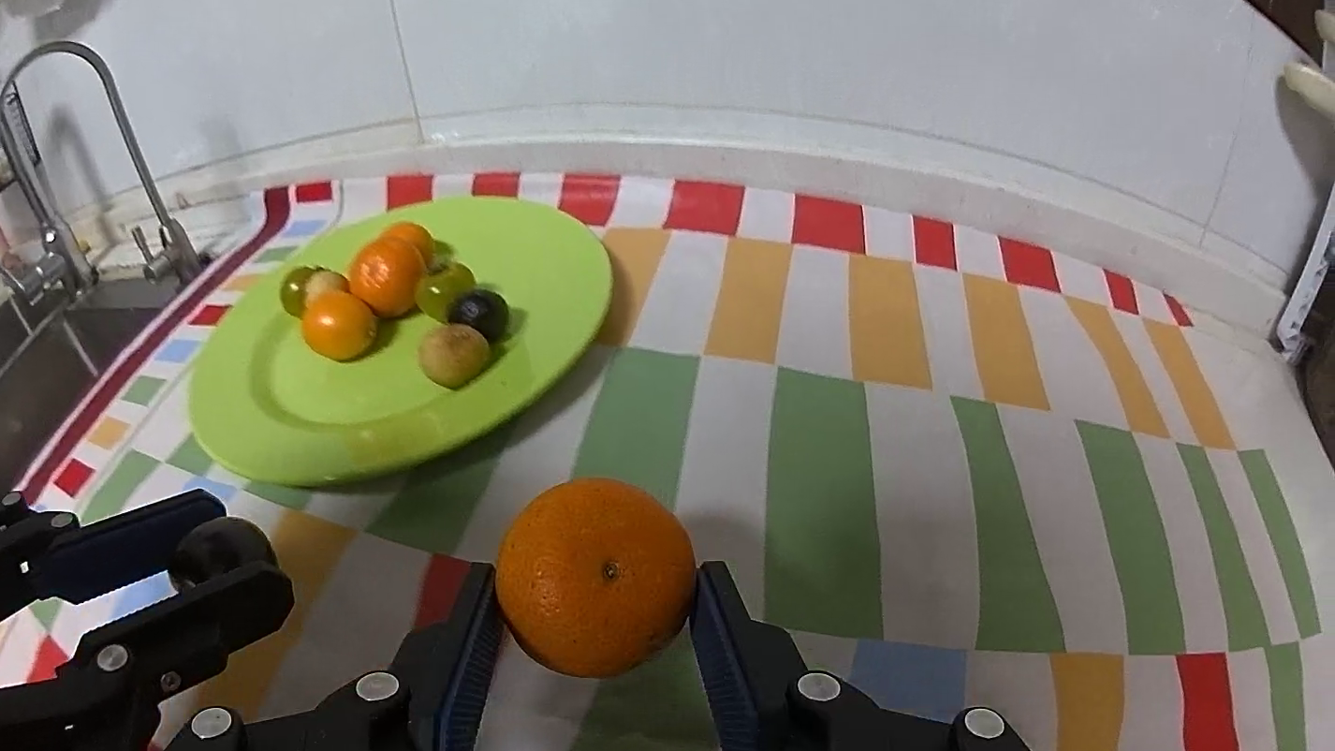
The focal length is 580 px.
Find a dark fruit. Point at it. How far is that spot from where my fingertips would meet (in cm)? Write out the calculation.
Where the fingertips would meet: at (601, 582), depth ≈ 12.9 cm
Dark fruit: at (481, 309), depth ≈ 23.6 cm
Forward = object depth - fingertip depth = 23.6 - 12.9 = 10.7 cm
Right of the fingertips ≈ -5.0 cm
Down from the fingertips ≈ -8.4 cm
Total distance = √(forward² + right² + down²) = √(10.7² + (-5.0)² + (-8.4)²) = 14.5 cm
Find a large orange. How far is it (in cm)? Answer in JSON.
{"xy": [595, 571], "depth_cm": 9.9}
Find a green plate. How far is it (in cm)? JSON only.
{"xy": [284, 415], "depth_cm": 23.0}
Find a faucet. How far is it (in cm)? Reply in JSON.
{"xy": [179, 258], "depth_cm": 37.8}
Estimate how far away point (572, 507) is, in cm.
10.8
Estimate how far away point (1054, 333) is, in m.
0.234
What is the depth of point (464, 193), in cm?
36.0
